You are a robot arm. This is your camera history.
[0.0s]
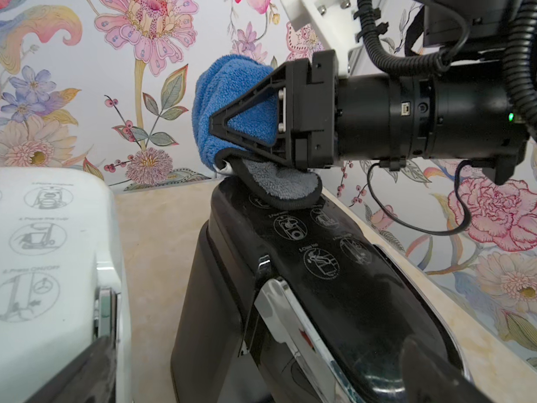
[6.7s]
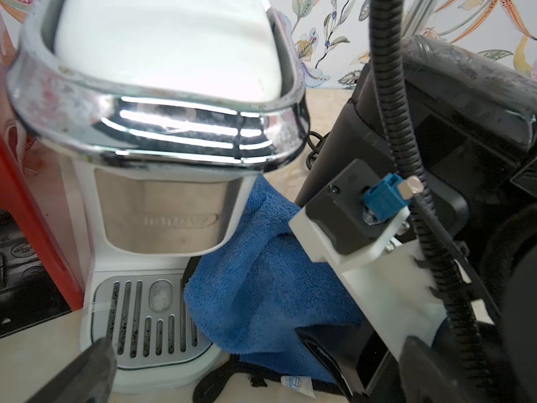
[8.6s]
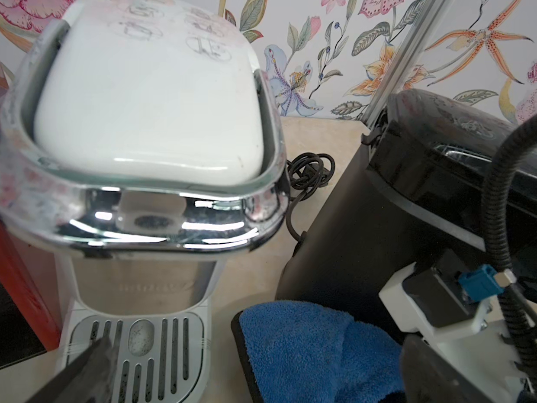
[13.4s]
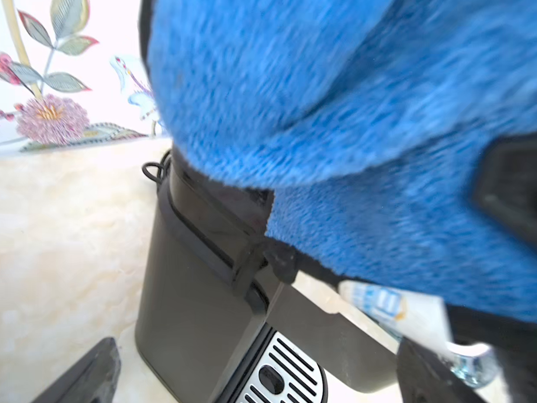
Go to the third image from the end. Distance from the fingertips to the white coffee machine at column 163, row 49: 9.6 cm.
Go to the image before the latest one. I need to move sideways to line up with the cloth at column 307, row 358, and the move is 3.5 cm right.
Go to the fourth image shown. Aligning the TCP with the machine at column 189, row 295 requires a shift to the left.
